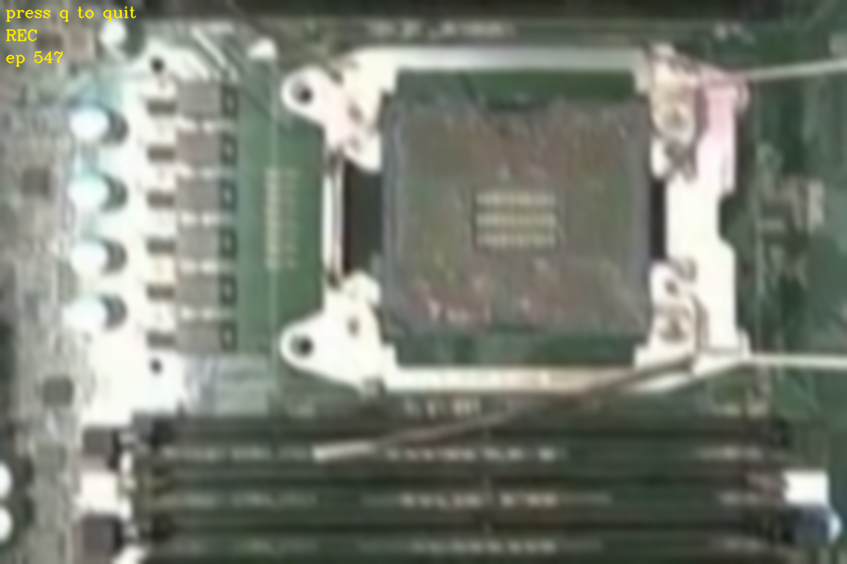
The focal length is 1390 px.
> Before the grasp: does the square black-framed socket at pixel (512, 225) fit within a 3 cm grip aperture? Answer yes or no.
No
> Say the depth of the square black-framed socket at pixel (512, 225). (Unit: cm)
The camera's distance to the square black-framed socket at pixel (512, 225) comes out to 31 cm.
